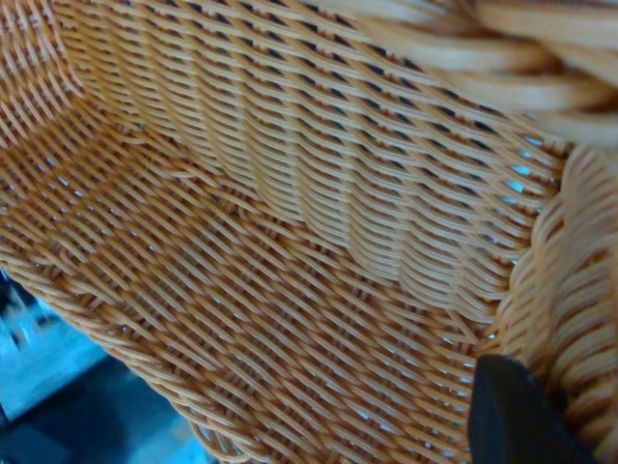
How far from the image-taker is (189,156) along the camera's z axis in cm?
32.7

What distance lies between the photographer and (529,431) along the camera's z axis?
0.09 meters

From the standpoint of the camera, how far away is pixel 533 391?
107 mm
